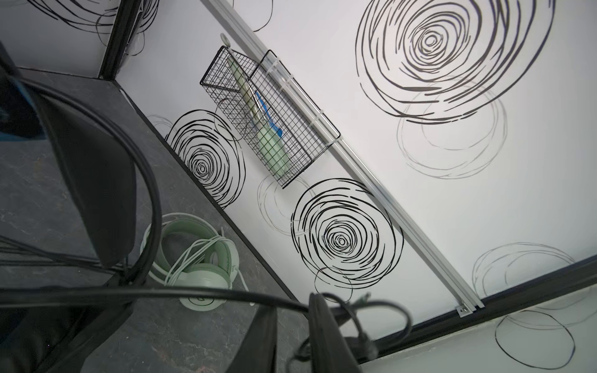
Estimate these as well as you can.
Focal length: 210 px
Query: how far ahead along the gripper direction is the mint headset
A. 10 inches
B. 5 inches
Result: A.
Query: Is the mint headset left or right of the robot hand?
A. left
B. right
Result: A.
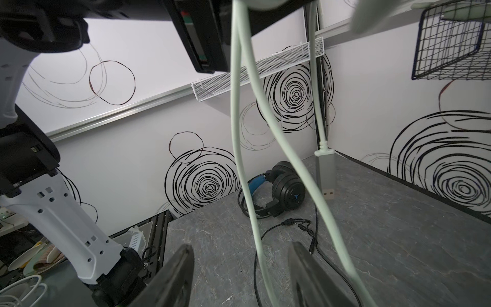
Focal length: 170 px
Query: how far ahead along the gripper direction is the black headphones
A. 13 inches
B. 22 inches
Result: A.
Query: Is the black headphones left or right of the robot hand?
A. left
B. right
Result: B.
